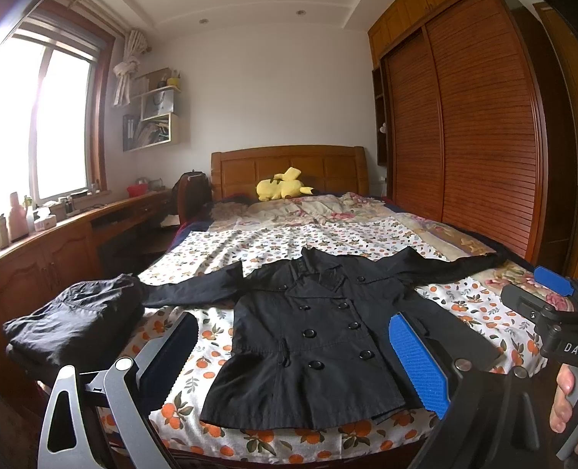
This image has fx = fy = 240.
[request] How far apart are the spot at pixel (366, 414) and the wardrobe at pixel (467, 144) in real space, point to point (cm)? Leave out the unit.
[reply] 127.0
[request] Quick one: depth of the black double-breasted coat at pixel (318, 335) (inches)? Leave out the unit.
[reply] 17.3
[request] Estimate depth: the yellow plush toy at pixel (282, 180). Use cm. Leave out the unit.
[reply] 203.5
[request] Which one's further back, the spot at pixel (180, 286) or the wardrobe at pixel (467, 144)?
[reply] wardrobe at pixel (467, 144)
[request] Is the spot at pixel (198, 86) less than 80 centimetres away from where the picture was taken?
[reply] no
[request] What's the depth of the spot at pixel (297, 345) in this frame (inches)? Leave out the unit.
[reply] 16.4
